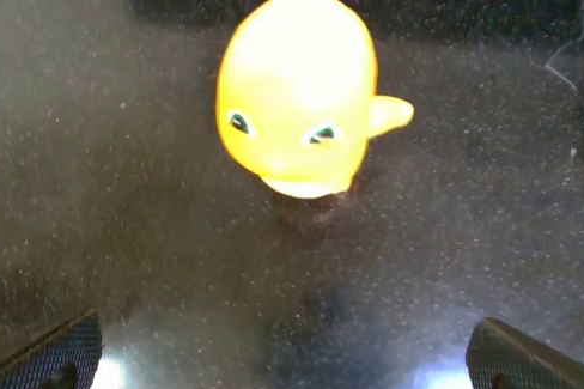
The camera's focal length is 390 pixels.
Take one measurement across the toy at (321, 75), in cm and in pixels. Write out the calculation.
Physical size ≈ 6.6 cm
Edges: (241, 164), (365, 28)
Size in the image = √((365 - 241)² + (164 - 28)²) = 184 px
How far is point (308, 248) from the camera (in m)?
0.251
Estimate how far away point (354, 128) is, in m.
0.139
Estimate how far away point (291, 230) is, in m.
0.255
